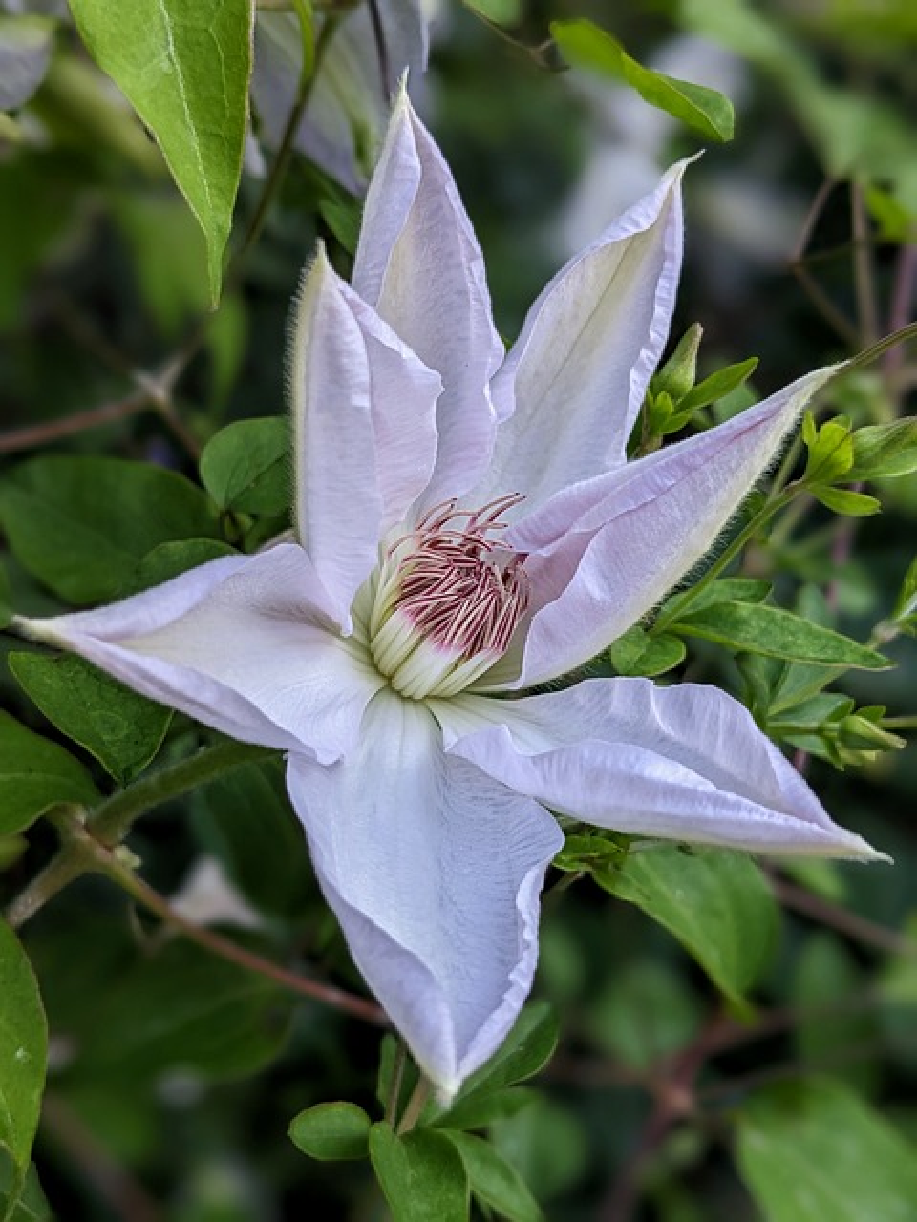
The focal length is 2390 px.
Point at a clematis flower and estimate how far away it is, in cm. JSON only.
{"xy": [469, 600], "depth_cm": 34.2}
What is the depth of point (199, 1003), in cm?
44.6
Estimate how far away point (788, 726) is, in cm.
34.0
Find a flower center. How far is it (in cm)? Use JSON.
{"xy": [447, 600], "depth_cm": 34.1}
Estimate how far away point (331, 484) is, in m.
0.31
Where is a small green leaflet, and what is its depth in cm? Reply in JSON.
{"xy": [776, 636], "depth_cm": 32.9}
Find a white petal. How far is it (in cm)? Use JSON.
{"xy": [648, 766], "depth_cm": 29.9}
